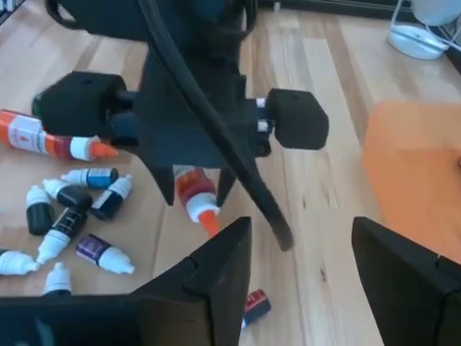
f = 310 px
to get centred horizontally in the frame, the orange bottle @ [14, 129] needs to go right.
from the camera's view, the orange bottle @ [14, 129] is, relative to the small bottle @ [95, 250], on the left.
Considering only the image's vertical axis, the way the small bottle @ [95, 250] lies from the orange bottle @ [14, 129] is down.
